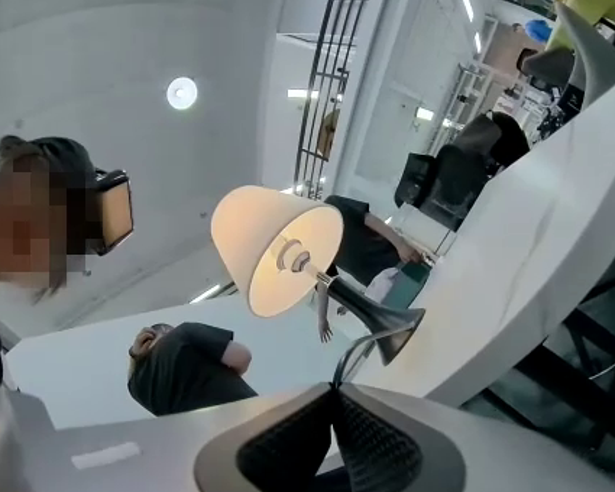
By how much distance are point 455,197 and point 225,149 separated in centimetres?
457.3

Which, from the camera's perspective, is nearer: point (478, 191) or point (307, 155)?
point (478, 191)

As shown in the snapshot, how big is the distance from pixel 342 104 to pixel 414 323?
3466mm

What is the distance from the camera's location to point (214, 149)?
4270 mm

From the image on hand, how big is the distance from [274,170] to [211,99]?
199.7 cm

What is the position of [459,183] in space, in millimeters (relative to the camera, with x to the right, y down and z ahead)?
(729, -334, 911)

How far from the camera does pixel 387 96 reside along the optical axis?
110.25 inches

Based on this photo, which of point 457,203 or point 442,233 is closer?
point 442,233

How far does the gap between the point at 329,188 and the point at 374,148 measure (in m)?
0.996

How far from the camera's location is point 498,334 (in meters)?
0.056

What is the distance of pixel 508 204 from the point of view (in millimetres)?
148

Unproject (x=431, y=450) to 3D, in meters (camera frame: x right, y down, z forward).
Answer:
(0.032, 0.055, 0.038)

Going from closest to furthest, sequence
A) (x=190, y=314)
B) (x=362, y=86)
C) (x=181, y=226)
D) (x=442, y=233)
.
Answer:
(x=442, y=233) → (x=190, y=314) → (x=362, y=86) → (x=181, y=226)

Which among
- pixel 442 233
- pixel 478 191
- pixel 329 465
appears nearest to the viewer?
pixel 329 465

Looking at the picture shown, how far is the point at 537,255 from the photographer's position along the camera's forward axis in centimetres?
5.8

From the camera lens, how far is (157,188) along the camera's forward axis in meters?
3.932

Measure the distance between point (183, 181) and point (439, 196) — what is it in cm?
465.7

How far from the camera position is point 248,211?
1.055 ft

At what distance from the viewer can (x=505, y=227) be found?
12.3 cm

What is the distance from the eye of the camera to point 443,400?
0.072 m

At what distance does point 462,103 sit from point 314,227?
3.137 metres

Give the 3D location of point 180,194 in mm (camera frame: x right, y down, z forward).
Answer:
(-2652, -1107, 4356)

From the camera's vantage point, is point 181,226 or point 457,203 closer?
point 457,203
